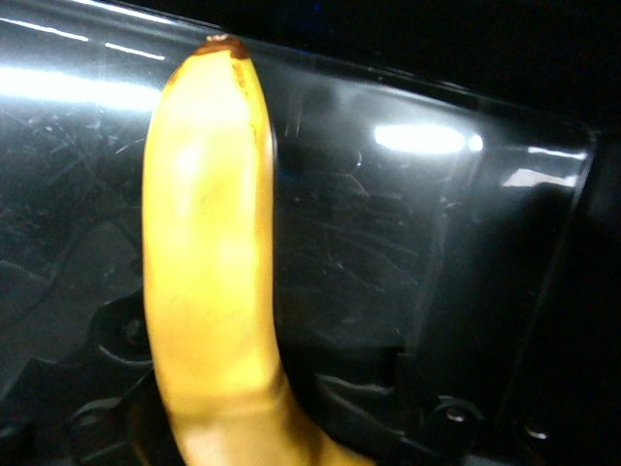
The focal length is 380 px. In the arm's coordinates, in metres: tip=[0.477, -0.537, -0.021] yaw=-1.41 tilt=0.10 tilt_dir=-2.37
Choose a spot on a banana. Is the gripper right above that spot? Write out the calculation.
Banana: pixel (209, 263)
Going straight down, the gripper lands at: (289, 379)
Offset right in the image ≈ -0.019 m
Offset up in the image ≈ 0.066 m
Image right, in the arm's axes = (cos(yaw), sin(yaw)) = (cos(-1.41), sin(-1.41)) = (0.160, -0.987)
Image up, in the arm's axes = (-sin(yaw), cos(yaw)) = (0.987, 0.160)
Move = offset right × image right + offset up × image up = -0.019 × (0.160, -0.987) + 0.066 × (0.987, 0.160) = (0.062, 0.029) m
Goal = tip + move = (0.477, -0.537) + (0.062, 0.029) = (0.539, -0.508) m
Length of the move = √(0.062² + 0.029²) = 0.068 m
Lined up (within 0.02 m)? 0.068 ≥ 0.02, so no
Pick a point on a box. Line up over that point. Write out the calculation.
Box: pixel (388, 244)
Going straight down, the gripper lands at: (289, 379)
Offset right in the image ≈ 0.037 m
Offset up in the image ≈ 0.062 m
Image right, in the arm's axes = (cos(yaw), sin(yaw)) = (cos(-1.41), sin(-1.41)) = (0.160, -0.987)
Image up, in the arm's axes = (-sin(yaw), cos(yaw)) = (0.987, 0.160)
Move = offset right × image right + offset up × image up = 0.037 × (0.160, -0.987) + 0.062 × (0.987, 0.160) = (0.067, -0.027) m
Goal = tip + move = (0.477, -0.537) + (0.067, -0.027) = (0.544, -0.564) m
Length of the move = √(0.067² + (-0.027)²) = 0.072 m
Lined up already (within 0.02 m)? 0.072 ≥ 0.02, so no
